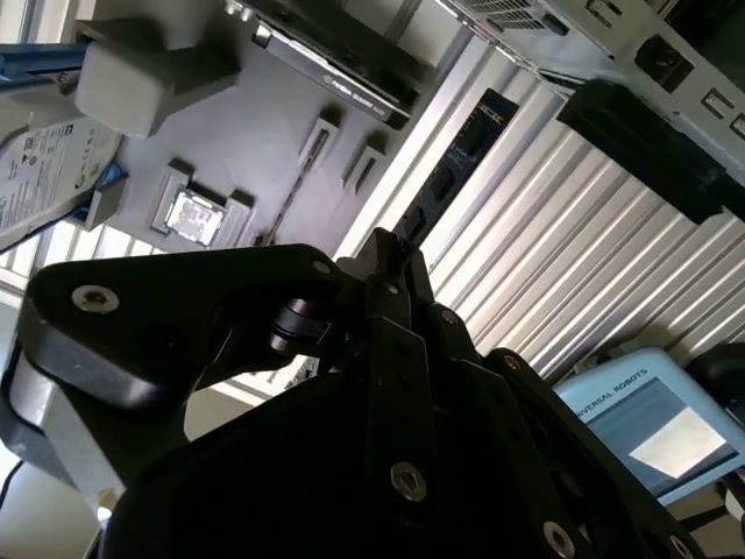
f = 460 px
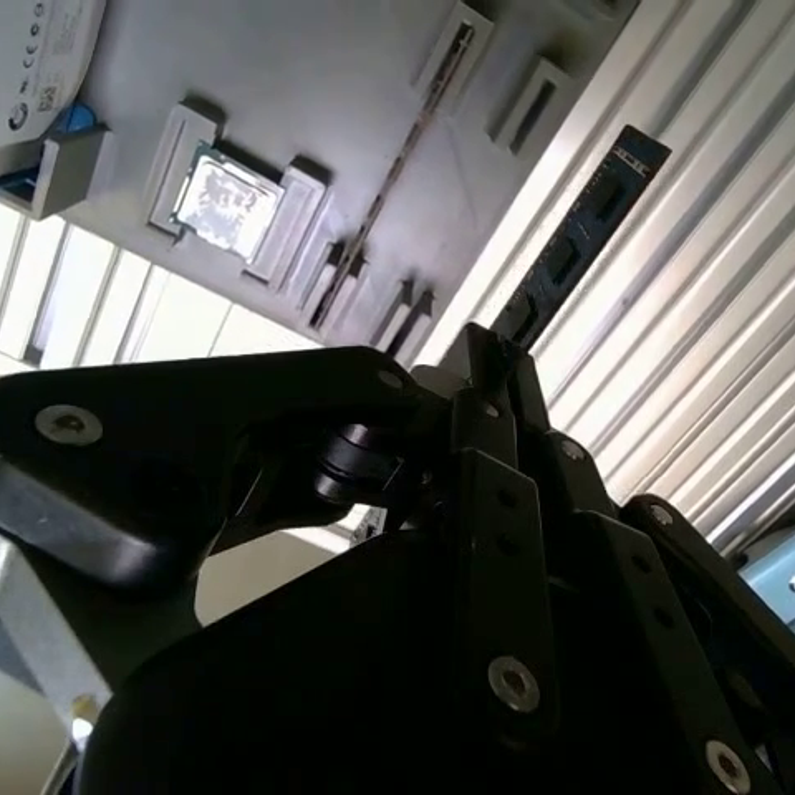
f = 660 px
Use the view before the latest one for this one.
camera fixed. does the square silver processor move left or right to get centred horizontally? right
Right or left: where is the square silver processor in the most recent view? left
